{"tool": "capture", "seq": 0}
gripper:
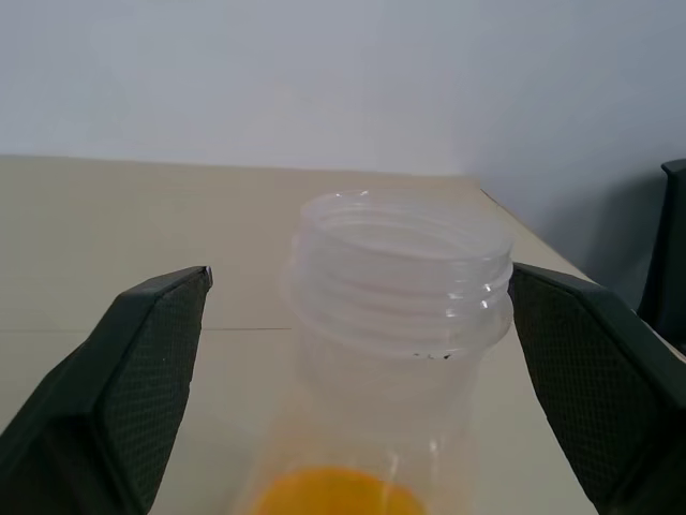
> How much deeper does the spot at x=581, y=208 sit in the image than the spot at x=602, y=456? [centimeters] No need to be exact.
73 centimetres
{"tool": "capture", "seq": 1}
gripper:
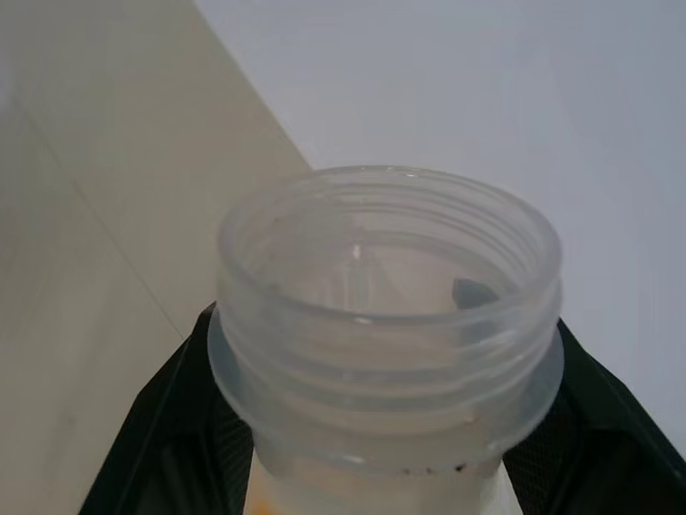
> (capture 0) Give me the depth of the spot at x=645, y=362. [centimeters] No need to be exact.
6 centimetres
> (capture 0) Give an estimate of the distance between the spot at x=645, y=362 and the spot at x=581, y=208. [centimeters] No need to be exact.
86 centimetres
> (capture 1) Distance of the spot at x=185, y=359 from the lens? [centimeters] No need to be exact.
7 centimetres
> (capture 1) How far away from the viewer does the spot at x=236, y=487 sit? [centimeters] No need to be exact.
7 centimetres
